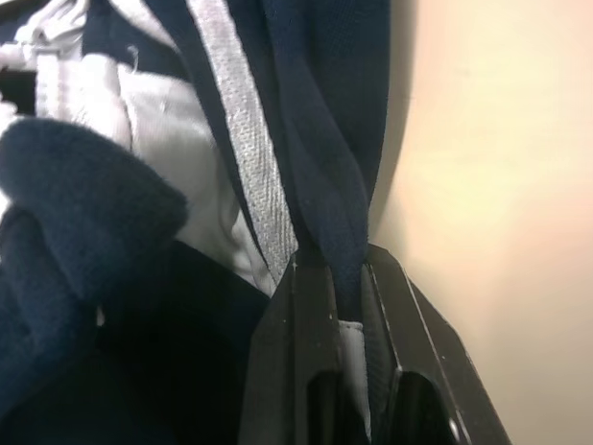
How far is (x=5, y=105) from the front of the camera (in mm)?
104

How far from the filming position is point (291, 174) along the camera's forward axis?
8.5 centimetres

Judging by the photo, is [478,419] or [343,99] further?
[343,99]

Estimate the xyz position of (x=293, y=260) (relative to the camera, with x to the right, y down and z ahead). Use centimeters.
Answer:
(-0.1, 0.8, 7.7)

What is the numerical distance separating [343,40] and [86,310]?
79mm

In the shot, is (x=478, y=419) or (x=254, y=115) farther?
(x=254, y=115)

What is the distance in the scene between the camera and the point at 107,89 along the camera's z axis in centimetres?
9.5

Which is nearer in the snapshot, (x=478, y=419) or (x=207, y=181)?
(x=478, y=419)

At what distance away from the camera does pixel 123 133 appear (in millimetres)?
88

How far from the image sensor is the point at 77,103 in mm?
95

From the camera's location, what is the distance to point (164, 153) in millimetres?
90

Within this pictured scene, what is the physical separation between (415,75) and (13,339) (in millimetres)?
106

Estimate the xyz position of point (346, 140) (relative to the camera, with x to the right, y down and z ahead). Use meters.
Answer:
(0.012, -0.020, 0.091)

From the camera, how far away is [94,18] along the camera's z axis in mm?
108

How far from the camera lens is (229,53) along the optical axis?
84 mm

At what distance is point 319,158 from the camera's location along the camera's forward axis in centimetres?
8.4

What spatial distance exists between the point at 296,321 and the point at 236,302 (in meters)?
0.033

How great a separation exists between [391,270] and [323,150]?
30 mm

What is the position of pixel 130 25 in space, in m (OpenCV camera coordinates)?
(-0.045, -0.054, 0.102)

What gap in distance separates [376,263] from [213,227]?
44 millimetres

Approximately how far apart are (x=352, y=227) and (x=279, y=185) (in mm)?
19
